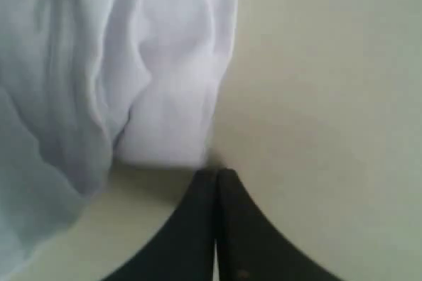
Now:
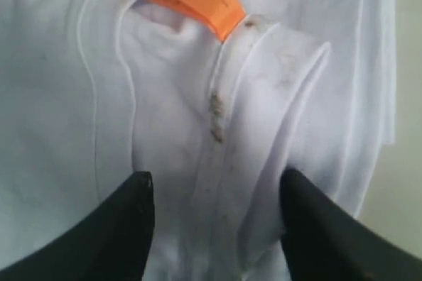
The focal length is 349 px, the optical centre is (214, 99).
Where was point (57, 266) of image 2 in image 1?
on the gripper
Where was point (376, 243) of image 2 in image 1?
on the gripper
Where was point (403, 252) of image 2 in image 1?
on the gripper
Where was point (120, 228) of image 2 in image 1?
on the gripper
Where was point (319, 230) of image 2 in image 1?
on the gripper
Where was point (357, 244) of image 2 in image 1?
on the gripper
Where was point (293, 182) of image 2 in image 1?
on the gripper
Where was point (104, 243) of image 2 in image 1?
on the gripper
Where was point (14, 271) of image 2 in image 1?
on the gripper
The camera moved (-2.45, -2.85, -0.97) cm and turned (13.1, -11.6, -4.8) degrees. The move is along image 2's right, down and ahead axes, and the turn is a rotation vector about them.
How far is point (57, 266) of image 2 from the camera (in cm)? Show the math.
Same point in image 1: it moves with the camera, so can't triangulate
Depth by eye ≈ 6.5 cm
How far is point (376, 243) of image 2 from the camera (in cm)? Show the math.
Same point in image 1: it moves with the camera, so can't triangulate
Depth by eye ≈ 7.5 cm
